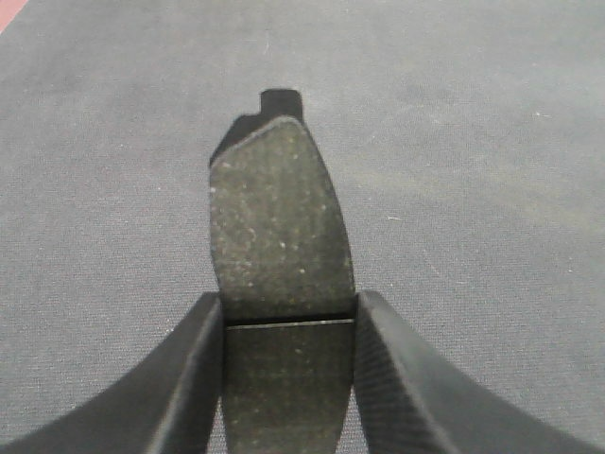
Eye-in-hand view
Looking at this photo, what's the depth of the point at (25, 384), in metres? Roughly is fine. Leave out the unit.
0.30
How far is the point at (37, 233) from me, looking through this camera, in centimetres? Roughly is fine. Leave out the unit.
38
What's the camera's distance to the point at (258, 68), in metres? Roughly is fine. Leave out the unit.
0.59
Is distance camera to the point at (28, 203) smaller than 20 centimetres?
no
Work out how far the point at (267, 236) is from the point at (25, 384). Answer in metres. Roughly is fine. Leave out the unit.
0.27
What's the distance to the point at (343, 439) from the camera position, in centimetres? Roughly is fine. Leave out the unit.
28
